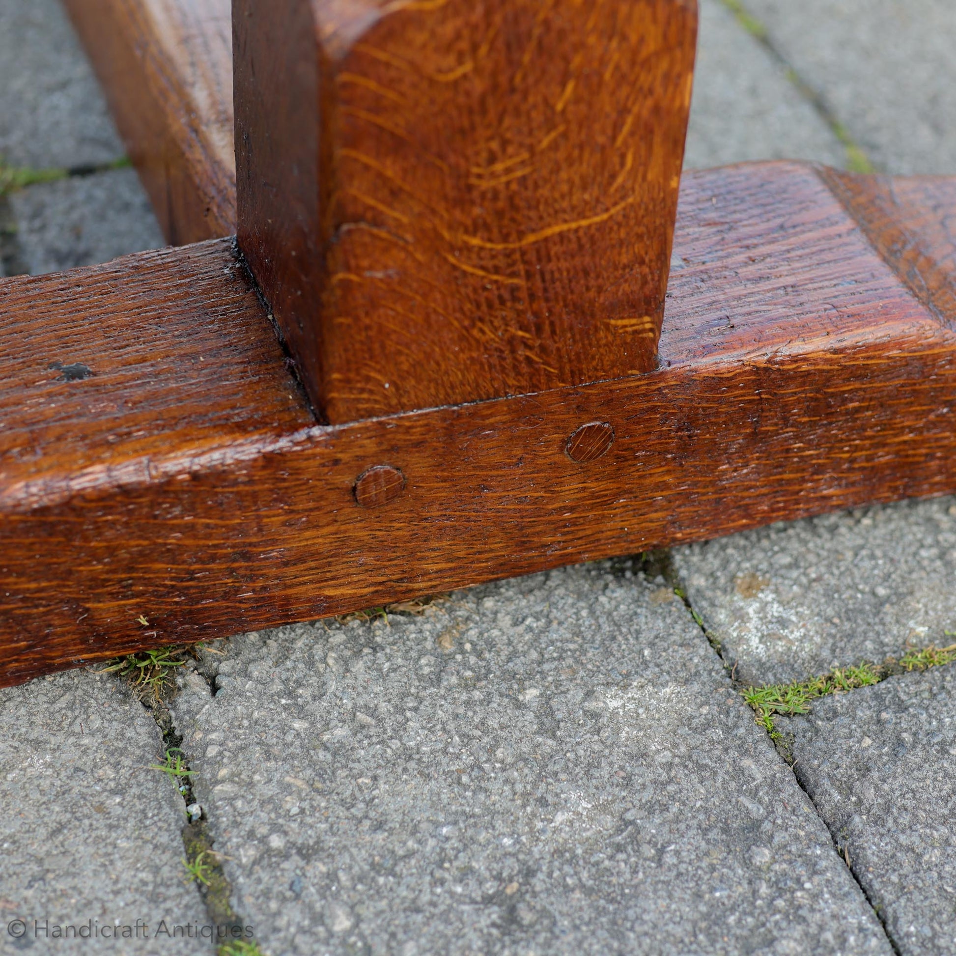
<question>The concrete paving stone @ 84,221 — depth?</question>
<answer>63.7 centimetres</answer>
